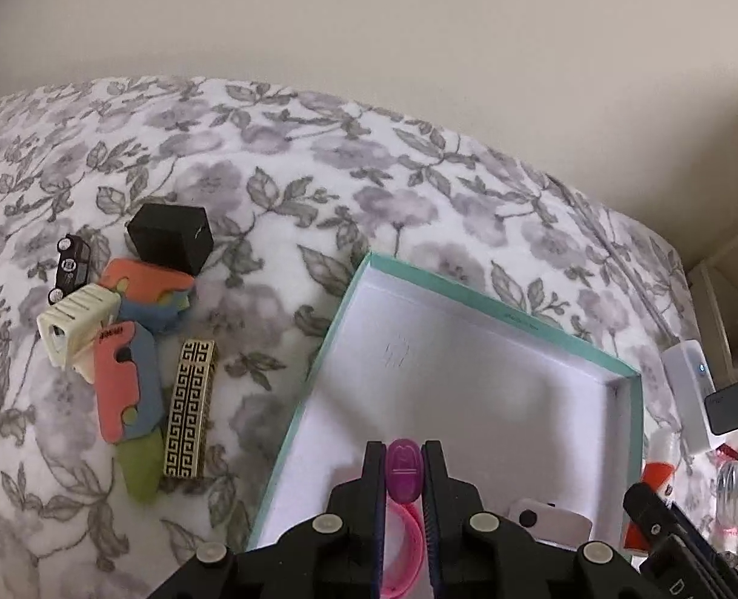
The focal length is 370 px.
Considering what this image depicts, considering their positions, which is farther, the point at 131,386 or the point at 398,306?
the point at 398,306

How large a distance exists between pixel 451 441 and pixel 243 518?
0.13 metres

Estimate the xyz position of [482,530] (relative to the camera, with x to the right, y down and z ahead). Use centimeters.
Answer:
(2.5, 5.0, 6.7)

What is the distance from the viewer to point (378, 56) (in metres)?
0.36

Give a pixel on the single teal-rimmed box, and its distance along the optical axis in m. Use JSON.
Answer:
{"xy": [334, 328], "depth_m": 0.202}

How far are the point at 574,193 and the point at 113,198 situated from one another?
0.49 metres

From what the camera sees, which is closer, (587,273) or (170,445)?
(170,445)

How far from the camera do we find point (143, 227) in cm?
20.9

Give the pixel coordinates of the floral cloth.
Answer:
[67,474]

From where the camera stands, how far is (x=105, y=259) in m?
0.23

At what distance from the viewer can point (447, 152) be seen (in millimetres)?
369

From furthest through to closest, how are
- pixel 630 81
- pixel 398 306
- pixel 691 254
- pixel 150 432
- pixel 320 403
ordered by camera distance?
1. pixel 691 254
2. pixel 630 81
3. pixel 398 306
4. pixel 320 403
5. pixel 150 432

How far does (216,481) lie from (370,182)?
0.852ft

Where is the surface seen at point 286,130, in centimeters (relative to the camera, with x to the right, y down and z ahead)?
(-8.3, -17.1, 34.1)

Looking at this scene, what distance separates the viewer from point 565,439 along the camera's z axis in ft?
0.73

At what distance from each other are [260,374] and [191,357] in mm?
43

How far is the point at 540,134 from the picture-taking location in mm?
381

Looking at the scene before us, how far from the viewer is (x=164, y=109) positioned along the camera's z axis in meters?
0.34

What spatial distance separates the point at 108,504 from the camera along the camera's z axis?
150 mm
